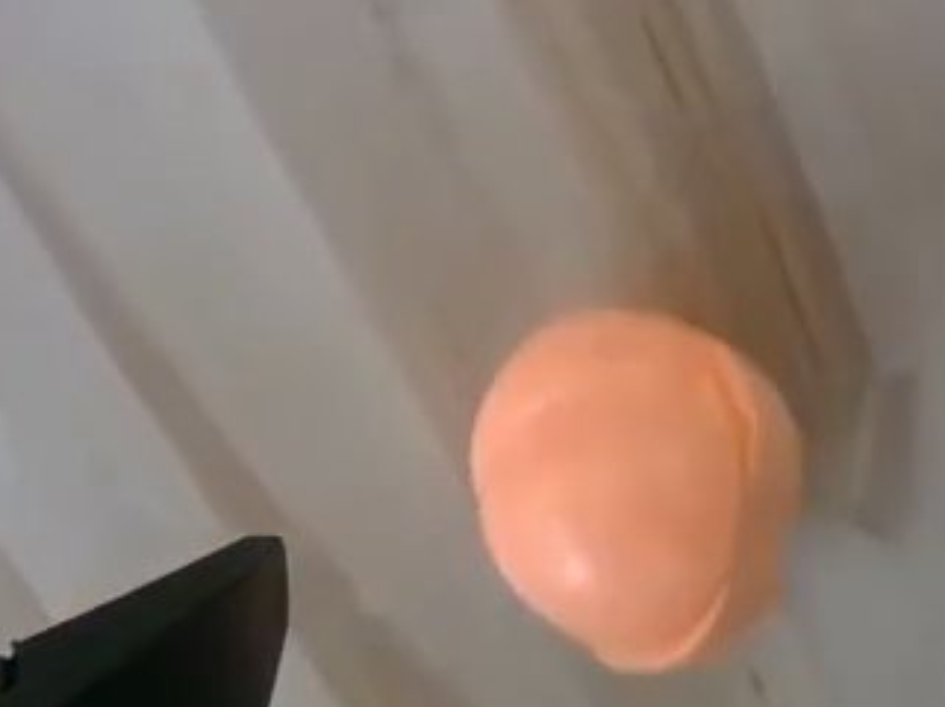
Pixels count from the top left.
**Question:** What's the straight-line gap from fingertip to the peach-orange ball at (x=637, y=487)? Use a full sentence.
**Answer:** Measured from the fingertips, the peach-orange ball at (x=637, y=487) is 35 mm away.

